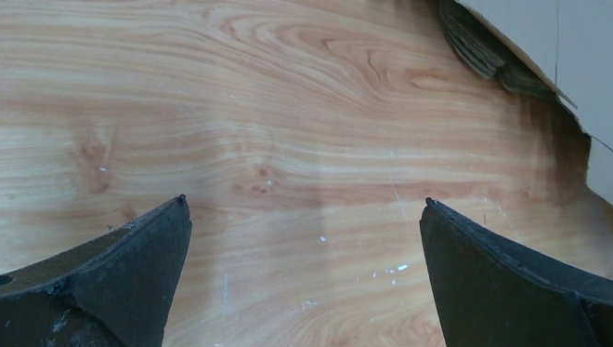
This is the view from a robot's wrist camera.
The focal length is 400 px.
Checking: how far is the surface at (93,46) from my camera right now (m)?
It's roughly 0.21 metres from the lens.
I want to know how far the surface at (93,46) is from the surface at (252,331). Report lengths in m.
That's roughly 0.17 metres.
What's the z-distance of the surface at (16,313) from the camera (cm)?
Looks like 6 centimetres.
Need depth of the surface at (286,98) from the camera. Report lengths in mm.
Close to 261 millimetres.
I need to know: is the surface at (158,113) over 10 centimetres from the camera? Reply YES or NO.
YES
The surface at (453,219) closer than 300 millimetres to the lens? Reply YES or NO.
YES
